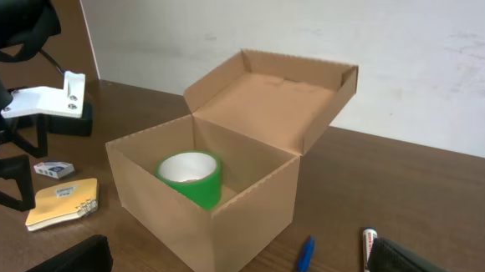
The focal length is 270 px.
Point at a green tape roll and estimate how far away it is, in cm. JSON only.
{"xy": [188, 170], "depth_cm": 38.4}
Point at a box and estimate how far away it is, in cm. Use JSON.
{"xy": [266, 103], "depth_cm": 40.7}
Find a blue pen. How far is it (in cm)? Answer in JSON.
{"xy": [303, 264], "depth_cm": 28.7}
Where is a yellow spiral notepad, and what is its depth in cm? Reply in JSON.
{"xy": [65, 201], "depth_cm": 36.3}
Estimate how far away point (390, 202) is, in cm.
38.6
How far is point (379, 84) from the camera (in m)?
0.533
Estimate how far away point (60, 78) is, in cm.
88.5
